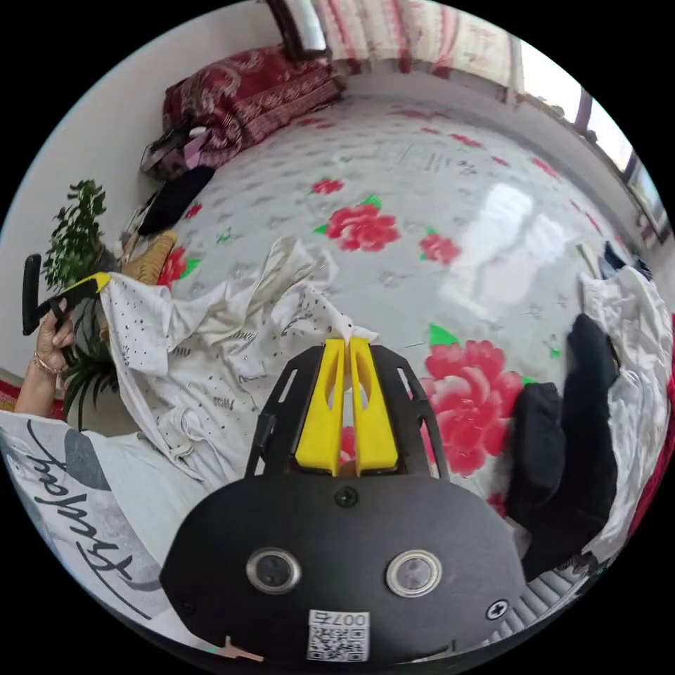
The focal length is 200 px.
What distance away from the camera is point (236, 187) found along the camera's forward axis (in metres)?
0.428

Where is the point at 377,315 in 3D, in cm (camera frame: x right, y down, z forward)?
(5.6, -4.3, 27.3)

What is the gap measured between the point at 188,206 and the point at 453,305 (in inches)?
32.34

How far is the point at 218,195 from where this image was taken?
0.435 m

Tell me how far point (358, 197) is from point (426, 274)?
0.740 feet

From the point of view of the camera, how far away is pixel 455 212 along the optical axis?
12.10 inches

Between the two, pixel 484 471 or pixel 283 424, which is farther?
pixel 484 471

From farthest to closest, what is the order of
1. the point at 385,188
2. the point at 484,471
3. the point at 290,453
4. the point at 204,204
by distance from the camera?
1. the point at 204,204
2. the point at 385,188
3. the point at 484,471
4. the point at 290,453

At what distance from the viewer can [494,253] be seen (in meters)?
0.276

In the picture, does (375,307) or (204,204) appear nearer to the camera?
(375,307)

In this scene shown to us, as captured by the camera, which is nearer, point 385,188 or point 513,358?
point 513,358

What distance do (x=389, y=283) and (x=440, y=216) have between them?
0.201 metres

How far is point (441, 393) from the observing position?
236mm

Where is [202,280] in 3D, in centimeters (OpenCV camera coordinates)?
(-28.3, -13.6, 34.3)

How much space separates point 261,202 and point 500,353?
57.6cm

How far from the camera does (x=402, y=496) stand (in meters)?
0.043

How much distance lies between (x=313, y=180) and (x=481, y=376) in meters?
0.537

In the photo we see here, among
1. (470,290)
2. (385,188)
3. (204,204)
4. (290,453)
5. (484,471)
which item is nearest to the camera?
(290,453)

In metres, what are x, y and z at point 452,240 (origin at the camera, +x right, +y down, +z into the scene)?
(0.205, -0.188, 0.291)

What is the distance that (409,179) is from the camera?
0.345 meters

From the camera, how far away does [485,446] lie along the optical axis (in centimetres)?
20.7

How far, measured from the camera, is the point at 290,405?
0.254ft

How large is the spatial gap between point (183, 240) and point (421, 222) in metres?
0.594
